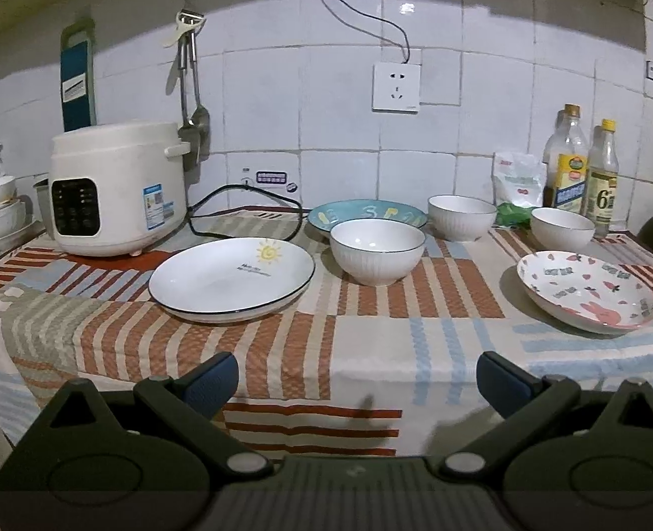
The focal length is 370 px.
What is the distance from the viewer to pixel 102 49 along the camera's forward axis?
62.0 cm

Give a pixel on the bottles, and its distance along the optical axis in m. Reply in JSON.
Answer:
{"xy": [579, 169], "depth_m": 0.578}

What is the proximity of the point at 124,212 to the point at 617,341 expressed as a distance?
670mm

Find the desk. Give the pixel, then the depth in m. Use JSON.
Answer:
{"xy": [378, 349], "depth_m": 0.339}

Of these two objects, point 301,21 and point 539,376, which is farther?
point 301,21

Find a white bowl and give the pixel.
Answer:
(377, 252)

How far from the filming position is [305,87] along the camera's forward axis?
63.9cm

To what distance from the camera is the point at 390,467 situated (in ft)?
0.195

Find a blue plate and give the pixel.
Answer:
(366, 214)

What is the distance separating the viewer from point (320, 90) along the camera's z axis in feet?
2.098

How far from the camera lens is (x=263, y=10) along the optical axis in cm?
58.0

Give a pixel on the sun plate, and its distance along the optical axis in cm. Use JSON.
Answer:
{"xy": [231, 279], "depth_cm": 46.8}

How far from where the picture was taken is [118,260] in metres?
0.536

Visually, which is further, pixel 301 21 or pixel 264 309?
pixel 301 21

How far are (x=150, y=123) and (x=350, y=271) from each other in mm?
389

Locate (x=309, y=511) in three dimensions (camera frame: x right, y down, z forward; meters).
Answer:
(-0.003, 0.037, 0.048)

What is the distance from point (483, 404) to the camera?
0.317m

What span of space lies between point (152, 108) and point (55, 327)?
1.667 feet

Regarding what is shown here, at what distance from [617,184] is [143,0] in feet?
3.654

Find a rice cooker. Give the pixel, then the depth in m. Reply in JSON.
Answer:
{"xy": [116, 187], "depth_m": 0.477}

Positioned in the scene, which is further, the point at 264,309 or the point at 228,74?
the point at 228,74

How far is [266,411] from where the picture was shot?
343 millimetres

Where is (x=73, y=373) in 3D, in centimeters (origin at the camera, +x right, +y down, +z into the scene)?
(-31.2, 12.9, 36.4)
